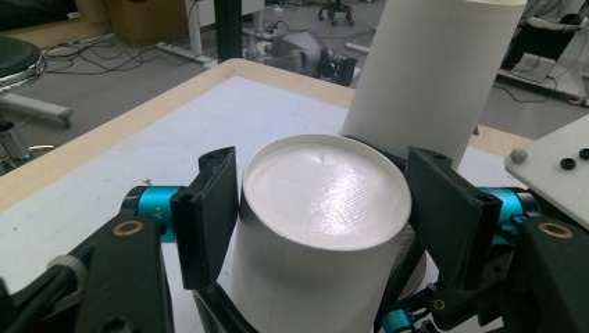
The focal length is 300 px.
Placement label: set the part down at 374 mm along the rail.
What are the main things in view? White cylinders, black gripper fingers, a table, a stool
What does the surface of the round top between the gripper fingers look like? It is shiny, with a fine grid-like texture where the light catches it.
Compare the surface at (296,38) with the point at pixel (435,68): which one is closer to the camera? point at pixel (435,68)
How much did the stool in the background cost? The photo can't tell us what the stool cost.
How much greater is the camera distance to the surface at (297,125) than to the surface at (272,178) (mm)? 313
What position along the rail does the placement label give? 374 mm
